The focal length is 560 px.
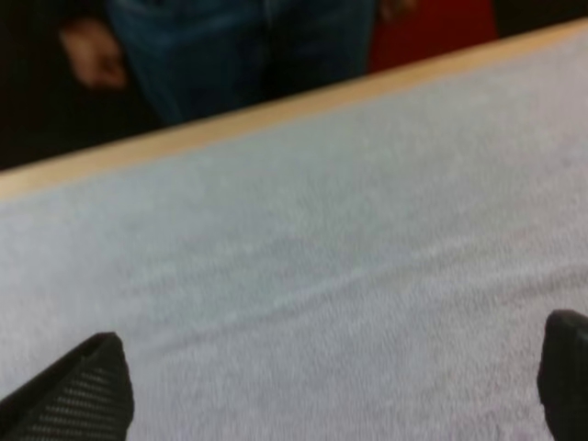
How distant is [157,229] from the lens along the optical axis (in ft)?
1.597

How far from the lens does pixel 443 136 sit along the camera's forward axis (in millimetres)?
540

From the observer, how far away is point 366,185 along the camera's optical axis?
1.636ft

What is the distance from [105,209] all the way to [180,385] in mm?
204

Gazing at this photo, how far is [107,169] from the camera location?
0.563 meters

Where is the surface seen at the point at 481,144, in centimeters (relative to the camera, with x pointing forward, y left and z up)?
(52.6, -16.5, 8.0)

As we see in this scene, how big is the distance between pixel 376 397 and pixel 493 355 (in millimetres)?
84

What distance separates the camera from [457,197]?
47.8 centimetres

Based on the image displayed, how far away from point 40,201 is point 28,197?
0.67 inches

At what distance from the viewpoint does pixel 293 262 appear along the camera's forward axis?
17.50 inches

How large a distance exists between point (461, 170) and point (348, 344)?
0.679ft

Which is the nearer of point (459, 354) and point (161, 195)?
point (459, 354)

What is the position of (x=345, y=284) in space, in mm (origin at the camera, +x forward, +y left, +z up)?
(424, -31, -41)

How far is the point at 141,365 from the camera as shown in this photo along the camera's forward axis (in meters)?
0.399

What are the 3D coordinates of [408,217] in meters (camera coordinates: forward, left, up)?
(0.467, -0.086, 0.011)

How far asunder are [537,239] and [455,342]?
0.388 feet

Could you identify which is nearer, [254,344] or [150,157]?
[254,344]

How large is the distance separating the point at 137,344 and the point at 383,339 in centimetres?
17.8

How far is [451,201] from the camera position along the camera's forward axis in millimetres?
475

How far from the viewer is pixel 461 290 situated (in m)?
0.410

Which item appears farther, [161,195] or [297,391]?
[161,195]
